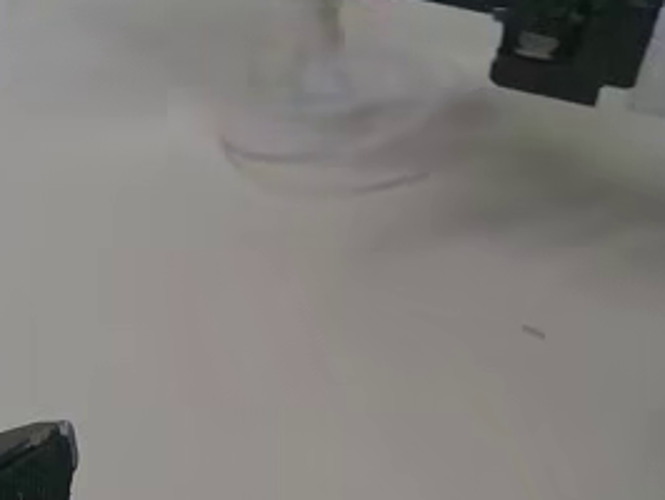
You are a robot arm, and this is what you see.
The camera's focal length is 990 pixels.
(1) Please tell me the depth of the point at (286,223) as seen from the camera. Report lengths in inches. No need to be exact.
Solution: approx. 10 inches
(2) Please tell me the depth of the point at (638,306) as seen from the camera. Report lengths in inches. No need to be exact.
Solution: approx. 10 inches
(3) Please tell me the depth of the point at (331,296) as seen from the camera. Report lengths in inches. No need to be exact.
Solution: approx. 10 inches
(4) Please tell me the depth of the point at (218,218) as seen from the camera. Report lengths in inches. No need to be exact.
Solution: approx. 10 inches
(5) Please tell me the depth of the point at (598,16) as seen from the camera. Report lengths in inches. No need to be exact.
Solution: approx. 9 inches
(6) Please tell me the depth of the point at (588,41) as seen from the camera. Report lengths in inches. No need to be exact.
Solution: approx. 9 inches
